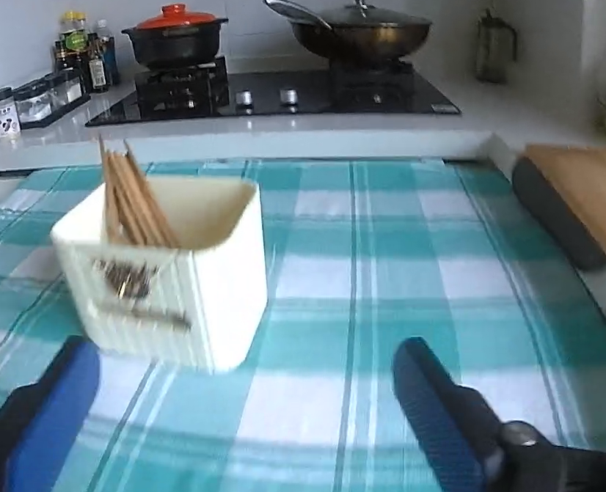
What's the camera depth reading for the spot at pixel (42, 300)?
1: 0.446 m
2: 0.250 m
1
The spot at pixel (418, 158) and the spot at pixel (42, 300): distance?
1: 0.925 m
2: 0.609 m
2
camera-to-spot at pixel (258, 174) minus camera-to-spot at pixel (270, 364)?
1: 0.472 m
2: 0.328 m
2
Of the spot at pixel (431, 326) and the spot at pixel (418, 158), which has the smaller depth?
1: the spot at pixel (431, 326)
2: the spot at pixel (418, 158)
1
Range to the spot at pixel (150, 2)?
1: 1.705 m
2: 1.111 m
2
